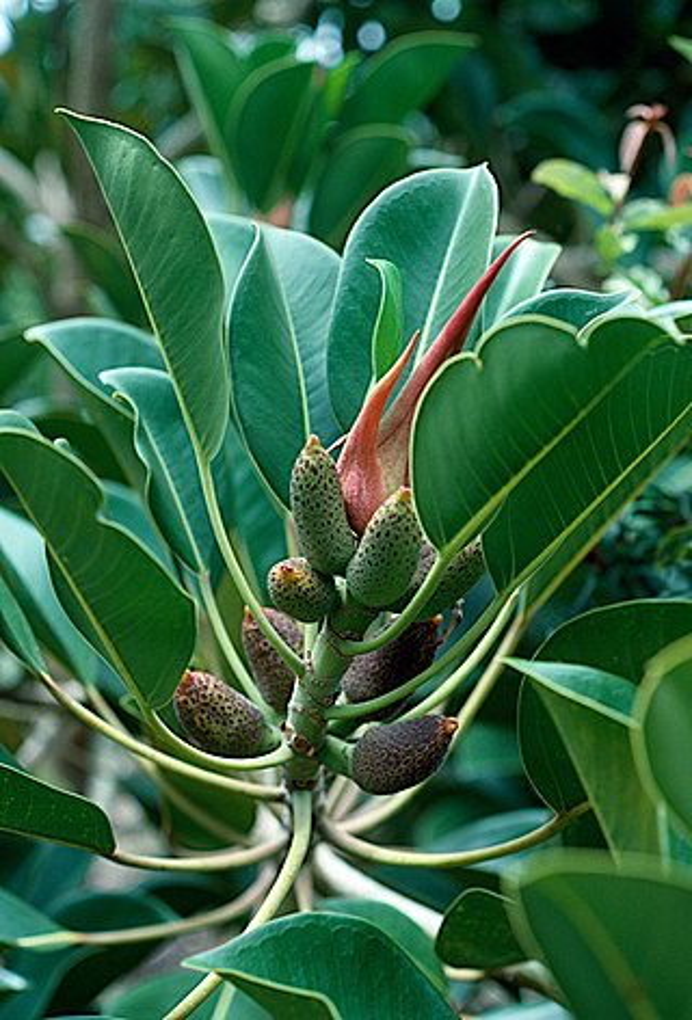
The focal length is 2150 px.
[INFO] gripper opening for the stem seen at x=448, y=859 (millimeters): 3
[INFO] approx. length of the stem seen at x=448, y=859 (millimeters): 64
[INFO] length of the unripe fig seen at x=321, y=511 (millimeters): 30
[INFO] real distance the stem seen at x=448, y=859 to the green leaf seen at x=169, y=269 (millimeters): 155
